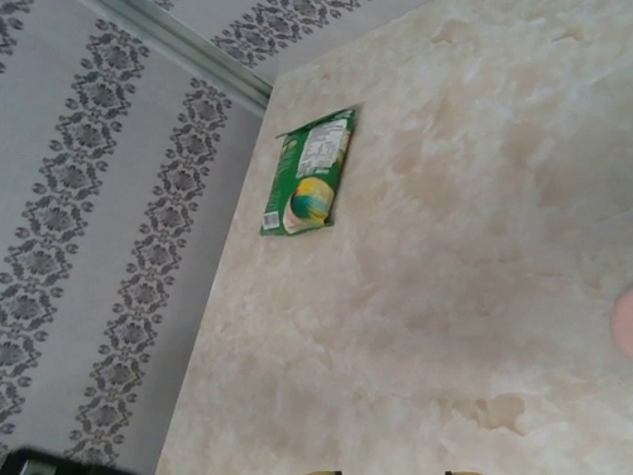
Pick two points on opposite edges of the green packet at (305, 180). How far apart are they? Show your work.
Real span ~ 14.8 cm
Edges: (292, 234), (322, 118)
Span in pixels = sqrt((322 - 292)**2 + (234 - 118)**2) = 120 px
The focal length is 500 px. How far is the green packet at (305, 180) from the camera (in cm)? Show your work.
Distance = focal length * real span / span in pixels = 500 * 14.8 / 120 = 61.7 cm
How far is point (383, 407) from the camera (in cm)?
43.1
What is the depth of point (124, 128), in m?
0.687
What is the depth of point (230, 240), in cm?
73.0
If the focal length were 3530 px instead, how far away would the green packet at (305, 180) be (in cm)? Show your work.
Distance = focal length * real span / span in pixels = 3530 * 14.8 / 120 = 435.4 cm
